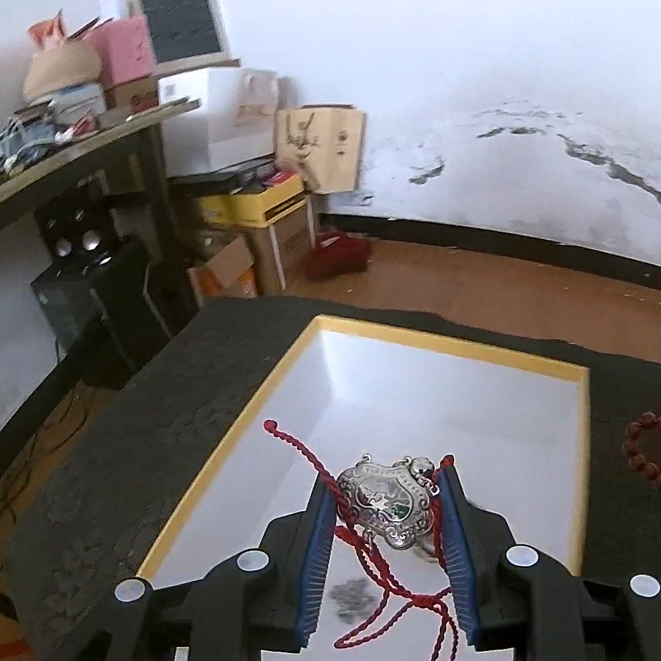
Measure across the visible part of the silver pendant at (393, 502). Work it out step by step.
True size ~ 2.4 cm
Edge pixels: (347, 499), (430, 505)
Size in the image = sqrt((430 - 347)**2 + (505 - 499)**2) = 83 px
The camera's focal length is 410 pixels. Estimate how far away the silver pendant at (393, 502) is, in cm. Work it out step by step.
Distance = focal length * true size / size in the image = 410 * 2.4 / 83 = 11.9 cm
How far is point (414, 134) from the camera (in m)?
1.325
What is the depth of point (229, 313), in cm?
56.1
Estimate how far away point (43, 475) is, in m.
0.873
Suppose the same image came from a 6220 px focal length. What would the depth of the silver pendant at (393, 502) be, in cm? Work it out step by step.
Distance = focal length * true size / size in the image = 6220 * 2.4 / 83 = 179.9 cm
